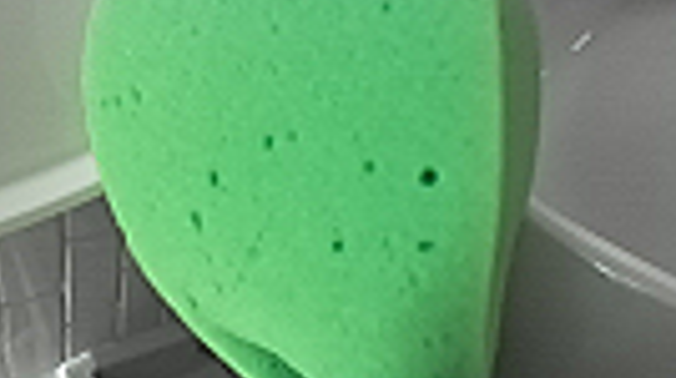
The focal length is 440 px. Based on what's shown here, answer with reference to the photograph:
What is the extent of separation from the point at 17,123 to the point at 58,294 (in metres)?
0.501

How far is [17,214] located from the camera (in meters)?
0.175

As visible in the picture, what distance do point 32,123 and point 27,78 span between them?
0.019 metres

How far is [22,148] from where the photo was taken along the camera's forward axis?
17.7 centimetres

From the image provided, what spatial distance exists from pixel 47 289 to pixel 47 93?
0.494 meters

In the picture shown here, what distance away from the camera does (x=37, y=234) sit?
1.656ft

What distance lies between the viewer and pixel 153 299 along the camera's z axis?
2.356 ft

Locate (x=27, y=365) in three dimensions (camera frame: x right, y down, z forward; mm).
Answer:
(-449, 256, 591)

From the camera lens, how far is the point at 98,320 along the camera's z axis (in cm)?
64.9

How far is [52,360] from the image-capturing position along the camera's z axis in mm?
620

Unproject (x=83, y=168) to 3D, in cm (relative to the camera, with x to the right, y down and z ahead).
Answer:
(-11.6, -0.9, 18.9)

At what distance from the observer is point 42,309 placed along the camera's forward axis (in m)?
0.564

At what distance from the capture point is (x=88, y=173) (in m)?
0.189

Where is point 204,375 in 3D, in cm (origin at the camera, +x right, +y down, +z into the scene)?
(-26.6, 37.2, 84.7)

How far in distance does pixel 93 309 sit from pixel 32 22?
58.5 centimetres

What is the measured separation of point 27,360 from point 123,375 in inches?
6.15

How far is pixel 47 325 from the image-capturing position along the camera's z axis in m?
0.583
